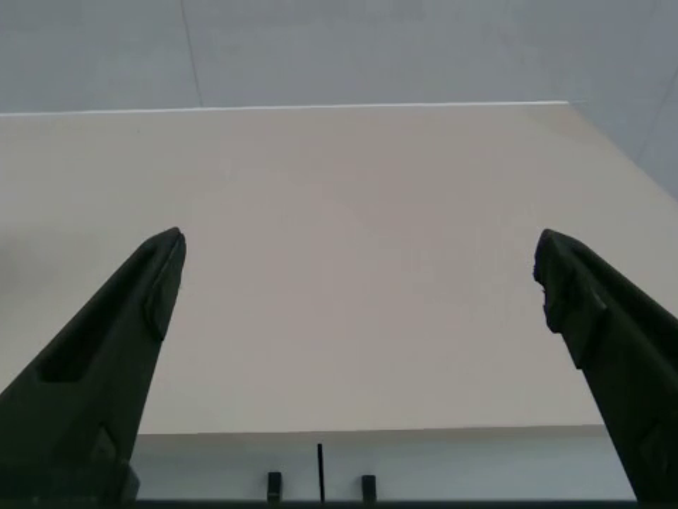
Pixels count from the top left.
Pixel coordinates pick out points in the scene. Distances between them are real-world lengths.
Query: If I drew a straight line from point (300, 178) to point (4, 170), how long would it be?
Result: 35.0 cm.
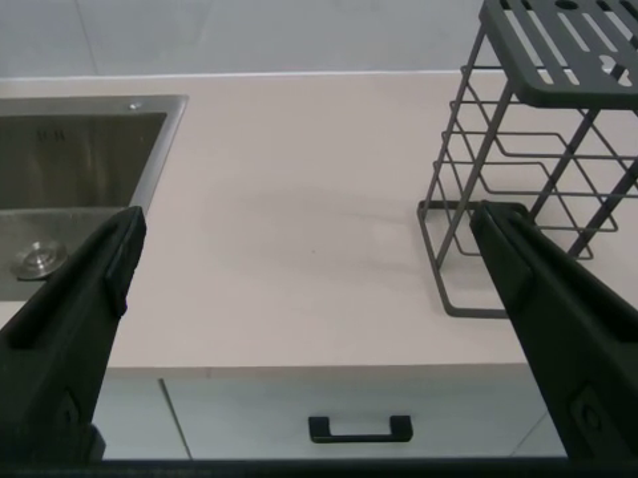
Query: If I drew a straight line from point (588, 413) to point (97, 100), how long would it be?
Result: 72.2 cm.
